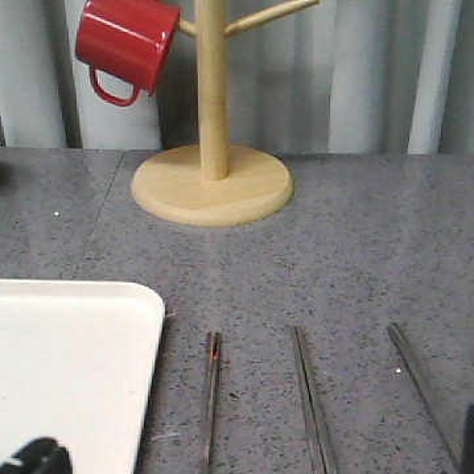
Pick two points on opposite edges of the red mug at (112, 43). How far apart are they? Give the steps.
Actual size ≈ 7.0 cm
Edge pixels: (77, 32), (164, 61)
Size in pixels = √((164 - 77)² + (61 - 32)²) = 92 px
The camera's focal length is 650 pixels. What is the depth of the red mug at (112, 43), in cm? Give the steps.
Distance = focal length · actual size / size in pixels = 650 · 7.0 / 92 = 49.5 cm
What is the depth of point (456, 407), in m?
0.385
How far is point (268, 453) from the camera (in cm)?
35.4
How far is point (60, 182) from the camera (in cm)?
60.9
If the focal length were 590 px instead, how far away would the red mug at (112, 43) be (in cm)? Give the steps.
Distance = focal length · actual size / size in pixels = 590 · 7.0 / 92 = 44.9 cm
